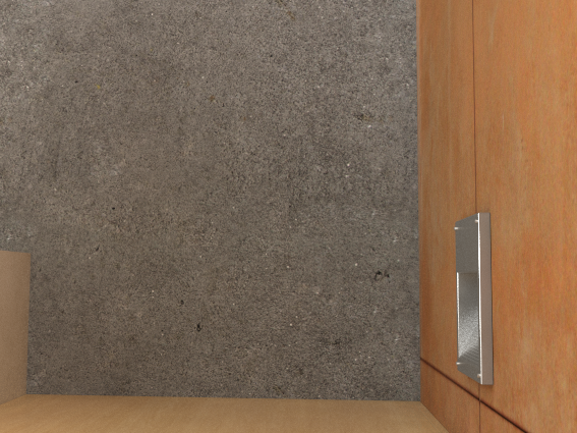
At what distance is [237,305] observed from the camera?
2.31 m

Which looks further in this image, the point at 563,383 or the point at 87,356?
the point at 87,356

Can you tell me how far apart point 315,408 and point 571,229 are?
4.12 feet

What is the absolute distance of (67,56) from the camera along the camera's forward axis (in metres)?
2.36

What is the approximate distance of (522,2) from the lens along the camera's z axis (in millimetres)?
1185

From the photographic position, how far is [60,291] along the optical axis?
232cm

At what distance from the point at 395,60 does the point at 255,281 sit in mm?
674

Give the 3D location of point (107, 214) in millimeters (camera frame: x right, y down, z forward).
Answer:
(-472, -5, 2330)

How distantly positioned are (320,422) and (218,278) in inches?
21.2

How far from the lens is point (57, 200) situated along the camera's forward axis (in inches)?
91.9

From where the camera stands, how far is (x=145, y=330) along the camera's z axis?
7.57ft

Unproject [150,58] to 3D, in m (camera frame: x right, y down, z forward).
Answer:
(-0.37, -0.42, 2.36)

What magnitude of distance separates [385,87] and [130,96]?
664 mm

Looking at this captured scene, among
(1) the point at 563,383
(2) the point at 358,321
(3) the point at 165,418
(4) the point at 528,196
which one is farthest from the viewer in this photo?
(2) the point at 358,321

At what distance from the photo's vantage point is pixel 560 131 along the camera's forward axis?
1.01 meters

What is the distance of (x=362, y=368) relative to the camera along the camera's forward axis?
7.50 feet

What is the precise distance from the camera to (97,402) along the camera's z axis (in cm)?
216

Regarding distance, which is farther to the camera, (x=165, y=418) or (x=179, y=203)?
(x=179, y=203)

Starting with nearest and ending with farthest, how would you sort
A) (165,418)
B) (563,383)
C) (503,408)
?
1. (563,383)
2. (503,408)
3. (165,418)

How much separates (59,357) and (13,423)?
47 cm

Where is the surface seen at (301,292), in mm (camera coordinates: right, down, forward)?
(33, 193, 2304)

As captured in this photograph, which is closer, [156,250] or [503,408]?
[503,408]

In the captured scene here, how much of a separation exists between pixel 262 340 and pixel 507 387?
1078mm
